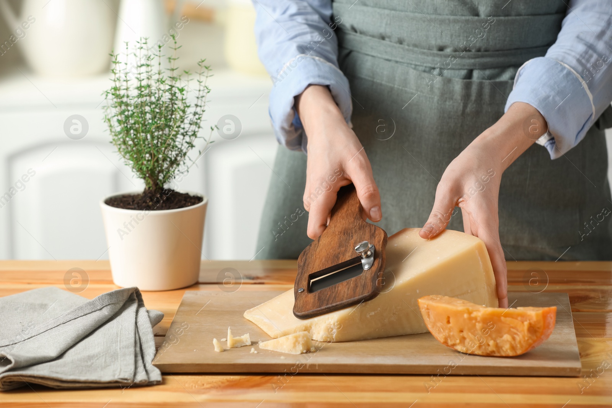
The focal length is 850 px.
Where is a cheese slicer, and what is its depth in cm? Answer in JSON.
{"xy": [341, 261], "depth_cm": 80.5}
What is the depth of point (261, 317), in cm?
81.0
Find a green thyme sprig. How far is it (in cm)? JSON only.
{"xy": [155, 114], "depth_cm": 88.1}
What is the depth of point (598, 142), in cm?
102.9
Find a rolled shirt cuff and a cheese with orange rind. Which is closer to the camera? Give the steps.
Rolled shirt cuff: pixel (555, 102), depth: about 86.9 cm
Cheese with orange rind: pixel (486, 326), depth: about 72.6 cm
Comparison: 72.6 < 86.9
Closer: cheese with orange rind
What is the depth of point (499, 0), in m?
0.943
